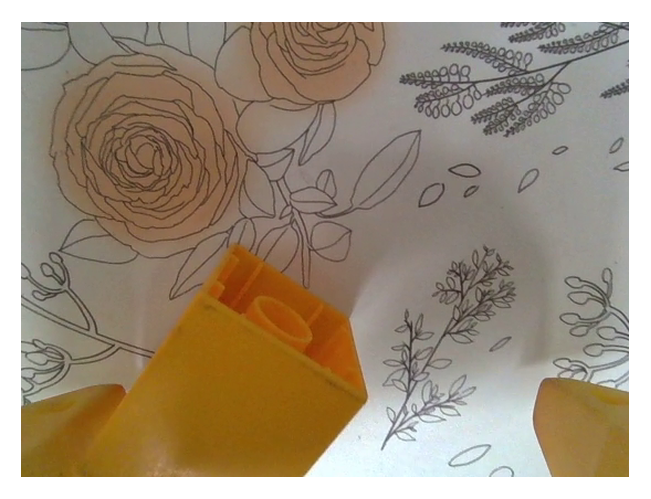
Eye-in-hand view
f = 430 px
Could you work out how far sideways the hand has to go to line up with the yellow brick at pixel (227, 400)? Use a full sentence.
The sideways correction needed to align the end effector with the yellow brick at pixel (227, 400) is 17 mm left.

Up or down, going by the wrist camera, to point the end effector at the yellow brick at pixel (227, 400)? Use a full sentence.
To aim directly at the yellow brick at pixel (227, 400), the end effector must shift, in its own camera frame, up.

